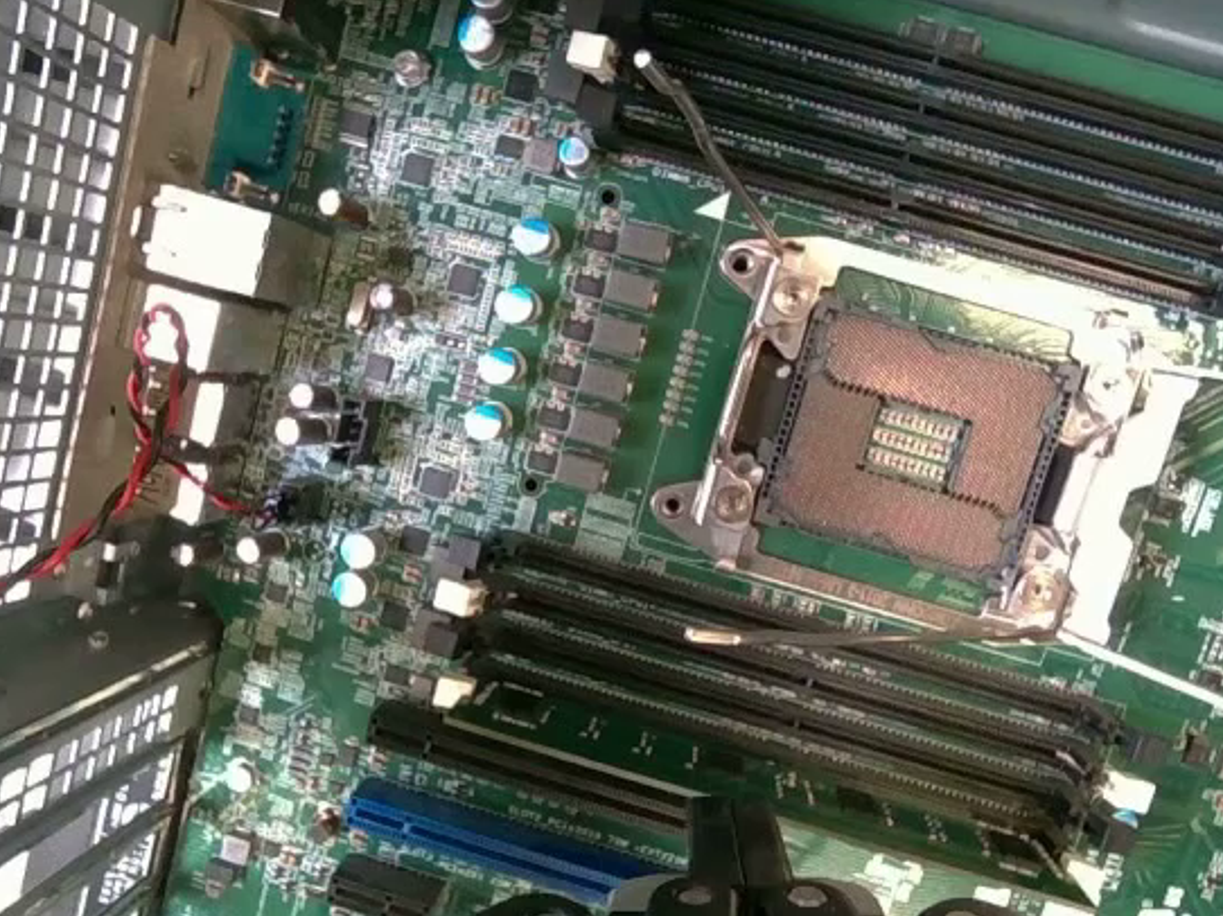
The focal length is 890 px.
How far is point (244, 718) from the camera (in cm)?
21.5
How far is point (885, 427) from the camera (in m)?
0.198
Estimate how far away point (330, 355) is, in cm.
20.5
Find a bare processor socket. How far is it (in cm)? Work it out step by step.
Pixel: (917, 438)
Edges: (789, 410), (1040, 478)
Size in the image = sqrt((1040 - 789)^2 + (478 - 410)^2) = 260 px
Physical size: about 5.7 cm
Distance = focal length * physical size / size in the image = 890 * 5.7 / 260 = 19.5 cm
